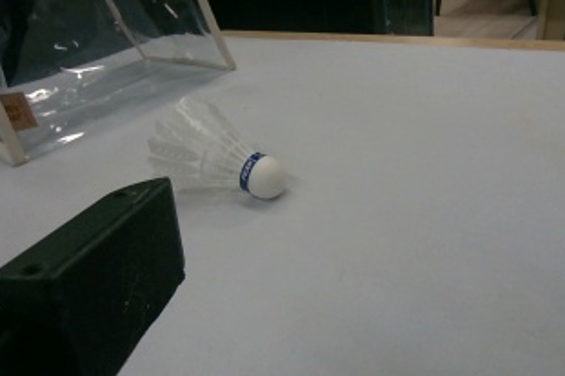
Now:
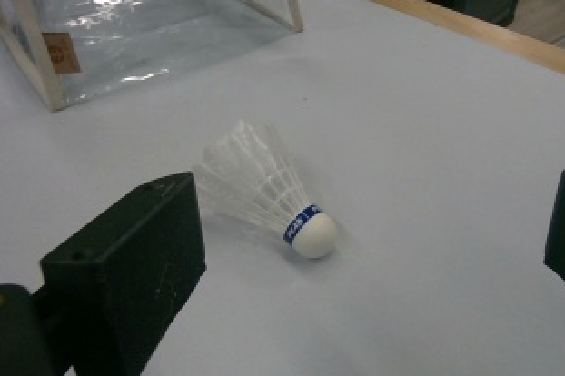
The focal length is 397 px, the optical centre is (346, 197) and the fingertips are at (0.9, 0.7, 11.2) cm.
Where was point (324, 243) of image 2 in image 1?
[275, 179]
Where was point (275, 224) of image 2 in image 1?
[232, 181]
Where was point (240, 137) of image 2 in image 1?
[184, 109]
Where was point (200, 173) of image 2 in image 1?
[155, 145]
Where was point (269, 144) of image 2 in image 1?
[213, 114]
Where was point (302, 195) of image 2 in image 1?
[249, 147]
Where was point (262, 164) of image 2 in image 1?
[209, 128]
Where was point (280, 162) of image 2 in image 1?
[225, 125]
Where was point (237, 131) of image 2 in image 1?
[182, 107]
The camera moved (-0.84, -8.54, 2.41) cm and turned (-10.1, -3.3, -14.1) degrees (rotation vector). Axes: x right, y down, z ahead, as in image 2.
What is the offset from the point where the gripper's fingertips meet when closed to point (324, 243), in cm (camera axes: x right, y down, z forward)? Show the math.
Same point in image 1: (275, 179)
Lens distortion: small
Without the rotation = (275, 179) rotated by (10.1, 3.3, 14.1) degrees = (312, 94)
Shift in y = 94 - 243 = -149 px
Pixels from centre = 94 - 197 = -103 px
Depth = (focal length * move down - pixels from centre * move ahead) / shift = (397 * (-8.54) - (-103) * 2.41) / (-149) = (-3390.38 - (-248.23)) / (-149) = -3142.15 / (-149) = 21.1 cm
Right of the camera = (x - centre x) * depth / focal length = (324 - 346) * 21.1 / 397 = -1.2 cm
Down from the camera = (y - centre y) * depth / focal length = (243 - 197) * 21.1 / 397 = 2.4 cm
Offset = (right, down, depth) - fingertips = (-1.2, 2.4, 21.1) - (0.9, 0.7, 11.2) = (-2.1, 1.7, 9.9) cm
Is that point where the fingertips would close? no
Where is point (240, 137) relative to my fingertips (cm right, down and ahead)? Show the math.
Same point in image 1: (184, 109)
Lens distortion: small
Without the rotation = (184, 109) rotated by (10.1, 3.3, 14.1) degrees = (236, -2)
Shift in y = -2 - 137 = -139 px
Pixels from centre = -2 - 197 = -199 px
Depth = (focal length * move down - pixels from centre * move ahead) / shift = (397 * (-8.54) - (-199) * 2.41) / (-139) = (-3390.38 - (-479.59)) / (-139) = -2910.79 / (-139) = 20.9 cm
Right of the camera = (x - centre x) * depth / focal length = (240 - 346) * 20.9 / 397 = -5.6 cm
Down from the camera = (y - centre y) * depth / focal length = (137 - 197) * 20.9 / 397 = -3.2 cm
Offset = (right, down, depth) - fingertips = (-5.6, -3.2, 20.9) - (0.9, 0.7, 11.2) = (-6.5, -3.9, 9.7) cm
Is that point where the fingertips would close? no
